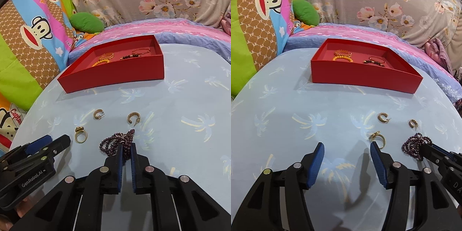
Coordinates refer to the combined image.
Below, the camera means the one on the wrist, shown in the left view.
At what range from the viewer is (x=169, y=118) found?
0.138 m

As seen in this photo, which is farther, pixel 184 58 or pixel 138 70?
pixel 184 58

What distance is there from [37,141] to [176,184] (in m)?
0.199

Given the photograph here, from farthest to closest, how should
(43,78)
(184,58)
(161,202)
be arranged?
(43,78) > (184,58) > (161,202)

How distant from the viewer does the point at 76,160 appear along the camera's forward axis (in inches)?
5.63

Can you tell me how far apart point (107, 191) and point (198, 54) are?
387mm

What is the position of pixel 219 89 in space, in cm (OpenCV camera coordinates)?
(18.6, -5.0, 13.5)

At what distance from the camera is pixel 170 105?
5.93 inches

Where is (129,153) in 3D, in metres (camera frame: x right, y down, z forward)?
(0.015, 0.042, 0.120)

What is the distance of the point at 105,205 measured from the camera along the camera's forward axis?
9.4cm

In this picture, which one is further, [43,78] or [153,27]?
[153,27]

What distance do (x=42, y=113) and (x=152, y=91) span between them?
10.97 inches

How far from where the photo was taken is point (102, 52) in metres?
0.397

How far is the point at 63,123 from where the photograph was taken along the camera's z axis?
0.668 ft

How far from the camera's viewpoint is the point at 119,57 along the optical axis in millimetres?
335

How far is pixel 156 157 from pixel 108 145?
6.2cm

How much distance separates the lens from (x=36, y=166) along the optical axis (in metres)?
0.076

